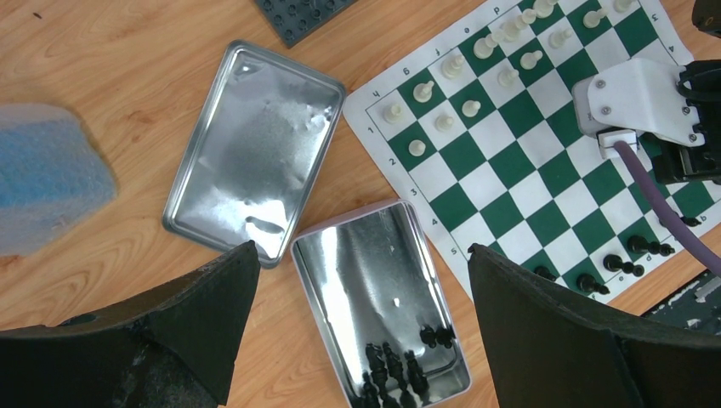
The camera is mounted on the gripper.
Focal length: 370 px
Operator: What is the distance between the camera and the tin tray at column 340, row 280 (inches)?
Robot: 14.6 in
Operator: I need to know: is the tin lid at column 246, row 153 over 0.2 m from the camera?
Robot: yep
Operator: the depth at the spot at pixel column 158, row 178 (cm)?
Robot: 35.1 cm
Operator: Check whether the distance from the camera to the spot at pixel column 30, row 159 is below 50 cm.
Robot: yep
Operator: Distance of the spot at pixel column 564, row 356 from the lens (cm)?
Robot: 7.9 cm
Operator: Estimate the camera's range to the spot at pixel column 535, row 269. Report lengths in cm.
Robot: 38.6 cm
